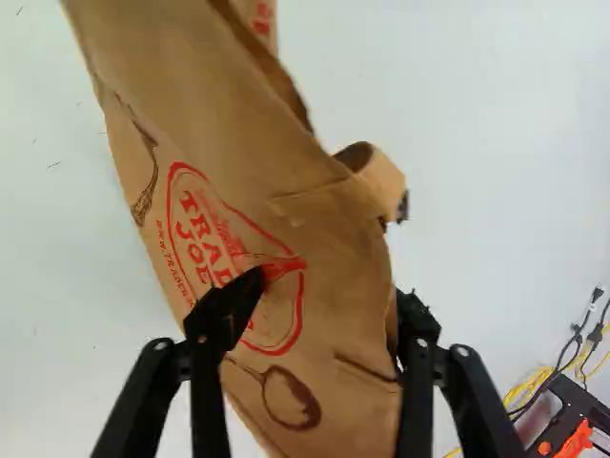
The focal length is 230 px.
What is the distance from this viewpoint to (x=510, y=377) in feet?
2.744

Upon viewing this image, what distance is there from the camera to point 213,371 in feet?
0.337

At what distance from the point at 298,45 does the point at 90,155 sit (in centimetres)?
32.5

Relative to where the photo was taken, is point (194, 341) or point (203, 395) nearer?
point (203, 395)

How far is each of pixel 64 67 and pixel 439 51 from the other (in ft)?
1.885

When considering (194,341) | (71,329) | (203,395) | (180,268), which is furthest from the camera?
(71,329)

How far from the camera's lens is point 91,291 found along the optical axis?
1.058ft

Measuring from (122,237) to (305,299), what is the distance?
1.031 feet

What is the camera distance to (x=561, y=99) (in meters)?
0.569

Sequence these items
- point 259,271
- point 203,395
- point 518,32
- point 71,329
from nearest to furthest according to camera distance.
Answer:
1. point 203,395
2. point 259,271
3. point 71,329
4. point 518,32

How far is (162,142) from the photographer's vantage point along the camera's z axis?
186 millimetres

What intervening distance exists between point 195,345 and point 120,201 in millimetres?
301

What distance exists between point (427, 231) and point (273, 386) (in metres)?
0.456

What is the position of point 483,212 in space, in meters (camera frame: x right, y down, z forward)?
(0.425, -0.064, 0.564)

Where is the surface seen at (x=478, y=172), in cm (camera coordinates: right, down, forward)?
(38.5, -15.3, 52.4)

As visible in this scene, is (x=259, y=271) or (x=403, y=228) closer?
(x=259, y=271)

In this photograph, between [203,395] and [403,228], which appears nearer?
[203,395]

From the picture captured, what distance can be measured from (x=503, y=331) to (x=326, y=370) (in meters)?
0.871

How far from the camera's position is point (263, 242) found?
161 mm

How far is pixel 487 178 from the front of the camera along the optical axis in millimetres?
540

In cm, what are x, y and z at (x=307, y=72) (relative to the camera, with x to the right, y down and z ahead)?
(-0.9, -25.4, 34.9)

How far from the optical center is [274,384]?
0.639ft

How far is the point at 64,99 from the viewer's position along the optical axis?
0.264 m
